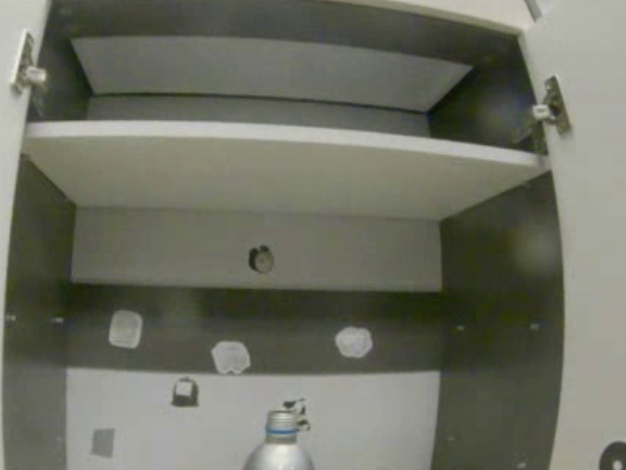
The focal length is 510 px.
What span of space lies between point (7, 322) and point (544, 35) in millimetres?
585

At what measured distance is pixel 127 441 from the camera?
20.70 inches

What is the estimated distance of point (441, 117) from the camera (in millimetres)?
675

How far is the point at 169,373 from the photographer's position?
55.5 cm

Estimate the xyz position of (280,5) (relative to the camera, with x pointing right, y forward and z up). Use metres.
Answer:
(-0.020, 0.436, 0.251)

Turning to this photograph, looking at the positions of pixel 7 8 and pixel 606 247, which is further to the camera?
pixel 606 247

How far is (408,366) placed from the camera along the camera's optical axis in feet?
2.087

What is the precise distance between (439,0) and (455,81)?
174mm

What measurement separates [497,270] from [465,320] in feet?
0.306

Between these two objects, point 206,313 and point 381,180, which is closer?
point 381,180

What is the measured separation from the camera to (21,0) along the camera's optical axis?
29.3 cm

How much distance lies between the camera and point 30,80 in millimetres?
330

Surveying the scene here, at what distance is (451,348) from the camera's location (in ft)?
2.031

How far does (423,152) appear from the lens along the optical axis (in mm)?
432

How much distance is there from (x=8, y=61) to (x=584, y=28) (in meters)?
0.478

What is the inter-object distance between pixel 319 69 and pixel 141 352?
0.442m

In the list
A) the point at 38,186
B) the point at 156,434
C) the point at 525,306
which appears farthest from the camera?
the point at 156,434

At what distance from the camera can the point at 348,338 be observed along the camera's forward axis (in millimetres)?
622

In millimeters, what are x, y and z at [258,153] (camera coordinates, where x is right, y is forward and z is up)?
(-46, 430, 81)

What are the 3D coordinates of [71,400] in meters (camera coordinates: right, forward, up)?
(-0.285, 0.517, -0.227)

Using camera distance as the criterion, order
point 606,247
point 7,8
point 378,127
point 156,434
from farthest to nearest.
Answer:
1. point 378,127
2. point 156,434
3. point 606,247
4. point 7,8

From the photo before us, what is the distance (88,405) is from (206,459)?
0.167m
